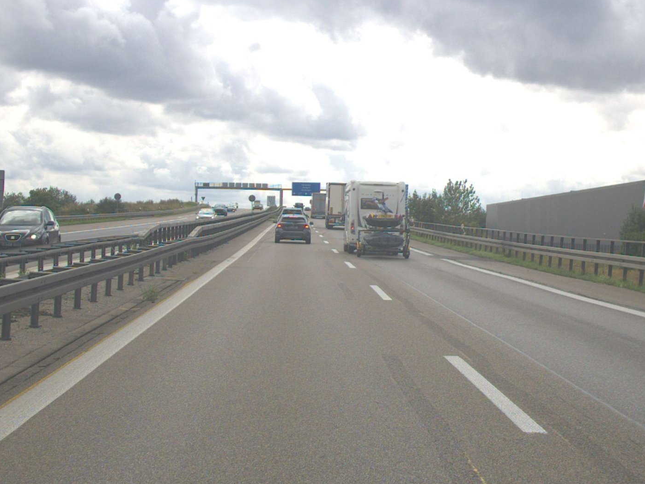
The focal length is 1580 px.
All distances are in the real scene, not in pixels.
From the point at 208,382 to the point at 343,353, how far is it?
336 cm

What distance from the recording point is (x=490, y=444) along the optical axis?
10457 millimetres

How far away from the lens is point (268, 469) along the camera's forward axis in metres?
9.44

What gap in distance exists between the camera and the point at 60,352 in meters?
17.3

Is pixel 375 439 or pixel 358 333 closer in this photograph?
pixel 375 439

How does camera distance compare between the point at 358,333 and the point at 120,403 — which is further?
the point at 358,333

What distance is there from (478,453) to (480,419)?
1753mm

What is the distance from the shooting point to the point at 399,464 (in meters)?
9.61

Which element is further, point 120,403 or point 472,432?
point 120,403

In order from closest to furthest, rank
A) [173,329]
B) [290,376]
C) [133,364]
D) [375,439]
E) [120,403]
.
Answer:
[375,439], [120,403], [290,376], [133,364], [173,329]

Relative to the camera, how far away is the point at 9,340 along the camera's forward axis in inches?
721

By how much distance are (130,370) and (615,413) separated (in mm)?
5105

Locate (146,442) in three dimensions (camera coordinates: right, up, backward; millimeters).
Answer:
(-1159, -1312, -10447)

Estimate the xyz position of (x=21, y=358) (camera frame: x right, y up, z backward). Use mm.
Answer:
(-3115, -1201, -16404)

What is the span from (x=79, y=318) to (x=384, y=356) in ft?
21.8

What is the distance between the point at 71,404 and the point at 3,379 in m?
2.14

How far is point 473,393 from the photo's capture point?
13600 mm

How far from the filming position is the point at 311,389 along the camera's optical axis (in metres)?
13.7

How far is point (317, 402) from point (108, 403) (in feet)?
5.52

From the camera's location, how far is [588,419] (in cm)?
1196

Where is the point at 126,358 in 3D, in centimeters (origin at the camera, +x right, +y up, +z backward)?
(-205, -121, -1651)

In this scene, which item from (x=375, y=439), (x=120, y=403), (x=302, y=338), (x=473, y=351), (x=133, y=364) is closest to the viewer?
(x=375, y=439)

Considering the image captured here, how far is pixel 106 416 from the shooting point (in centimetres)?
1189
